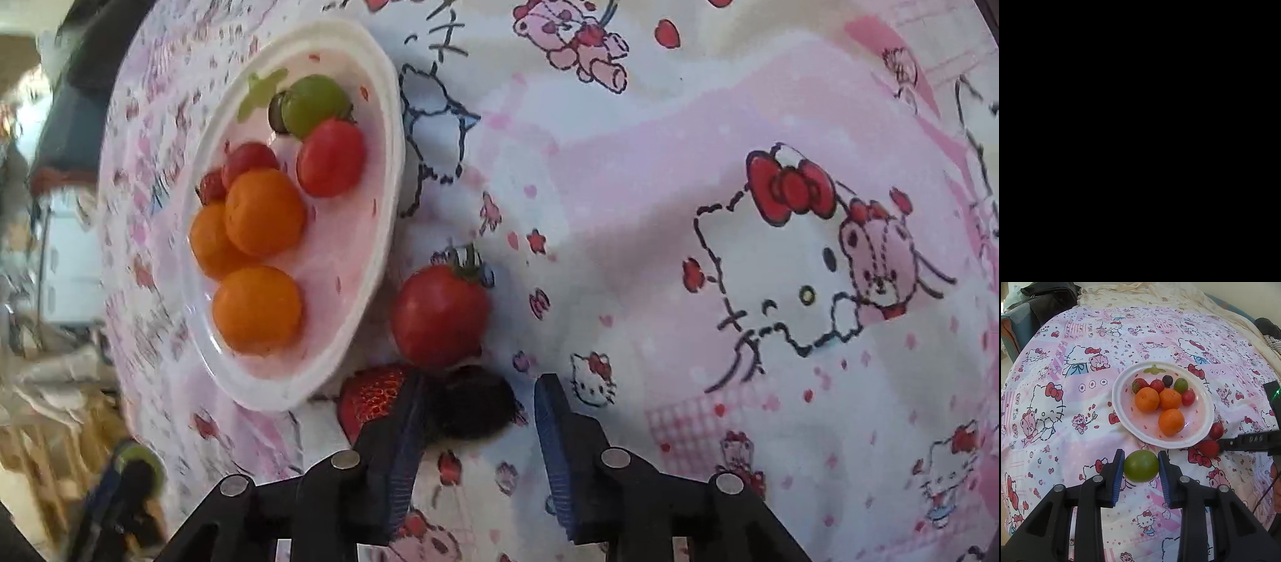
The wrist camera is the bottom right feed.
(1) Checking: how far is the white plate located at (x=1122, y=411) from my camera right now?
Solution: Around 0.215 meters.
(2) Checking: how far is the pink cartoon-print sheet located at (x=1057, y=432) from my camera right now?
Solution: Around 0.182 meters.
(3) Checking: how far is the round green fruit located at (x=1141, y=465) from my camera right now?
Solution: Around 0.103 meters.
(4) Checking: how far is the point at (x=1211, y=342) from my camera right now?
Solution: Around 0.396 meters.
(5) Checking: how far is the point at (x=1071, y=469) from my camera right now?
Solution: Around 0.161 meters.
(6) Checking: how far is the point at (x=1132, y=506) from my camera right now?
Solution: Around 0.157 meters.
